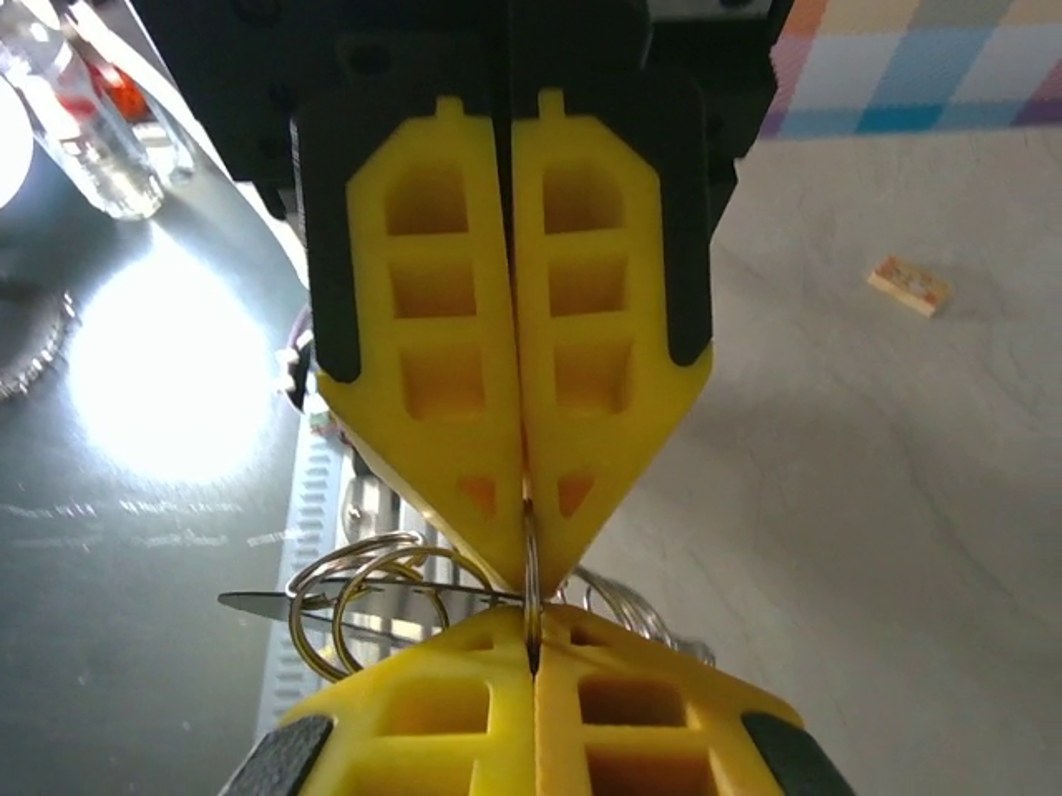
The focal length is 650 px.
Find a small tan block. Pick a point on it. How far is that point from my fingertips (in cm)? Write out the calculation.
Where the fingertips would meet: pixel (533, 646), depth: about 9.3 cm
Small tan block: pixel (910, 286), depth: about 56.8 cm
Forward = object depth - fingertip depth = 56.8 - 9.3 = 47.5 cm
Right of the fingertips: about 33.8 cm
Down from the fingertips: about -13.5 cm
Total distance = sqrt(forward^2 + right^2 + down^2) = sqrt(47.5^2 + 33.8^2 + (-13.5)^2) = 59.8 cm
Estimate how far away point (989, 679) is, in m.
0.436
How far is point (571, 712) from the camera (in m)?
0.065
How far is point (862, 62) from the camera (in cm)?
66.0
